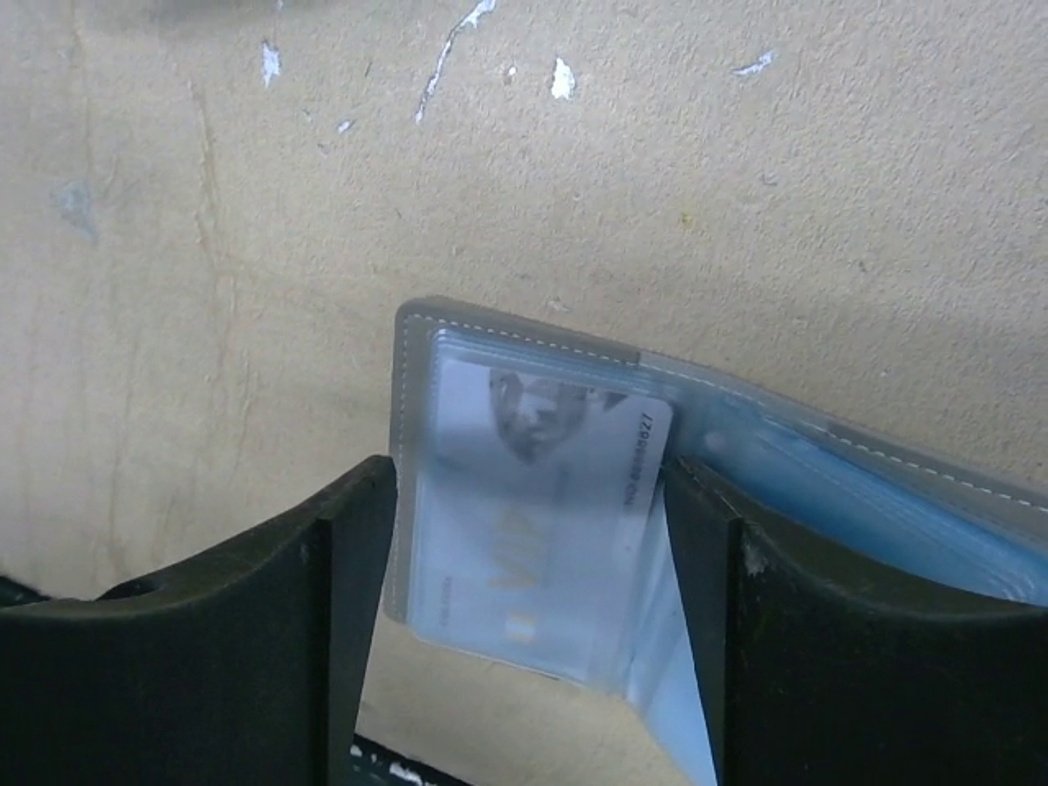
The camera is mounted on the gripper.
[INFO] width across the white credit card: 6cm
